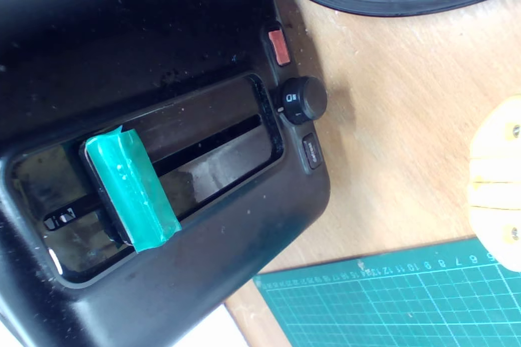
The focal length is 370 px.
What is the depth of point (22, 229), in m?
0.161
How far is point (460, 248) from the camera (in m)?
0.293
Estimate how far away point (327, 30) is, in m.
0.292
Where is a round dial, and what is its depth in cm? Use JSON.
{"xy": [303, 100], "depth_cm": 26.3}
